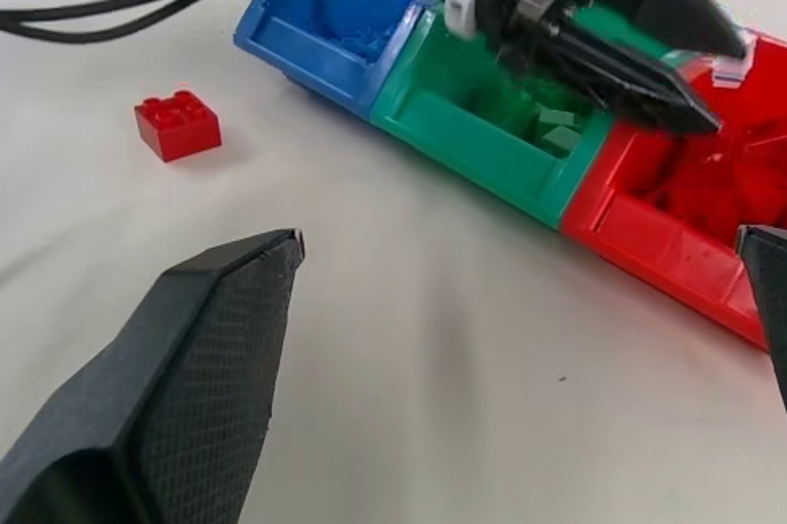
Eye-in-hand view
Question: i need the depth for the dropped red block at <177, 126>
In centimetres, please. Digits only.
Answer: 32.4

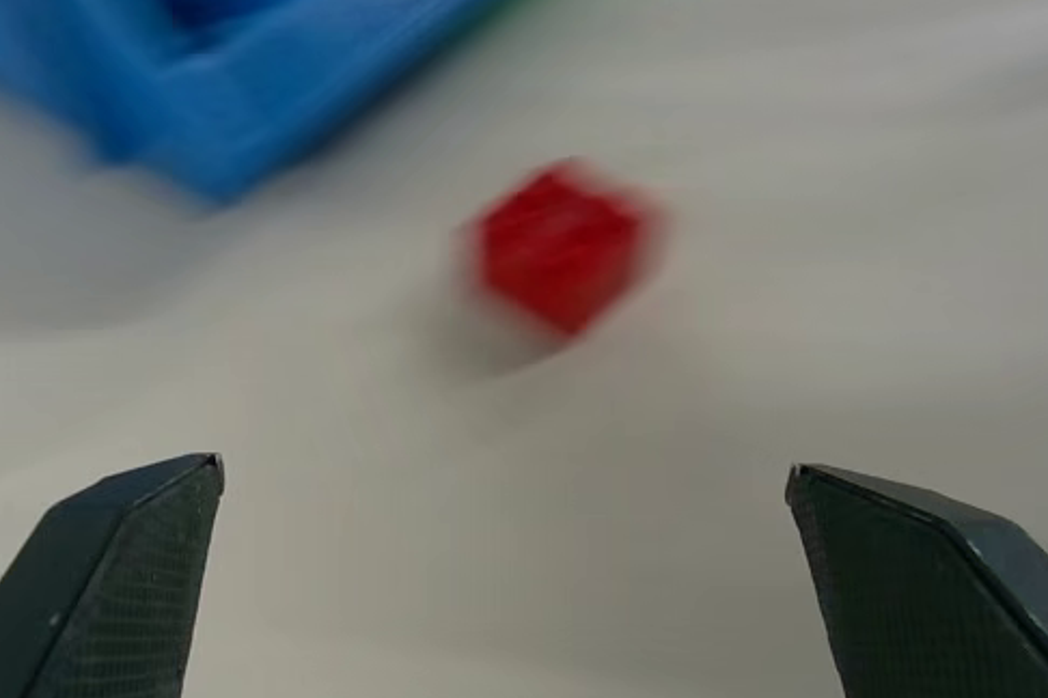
Question: i need the depth for the red block at <561, 246>
In centimetres, please. Digits only.
Answer: 18.6

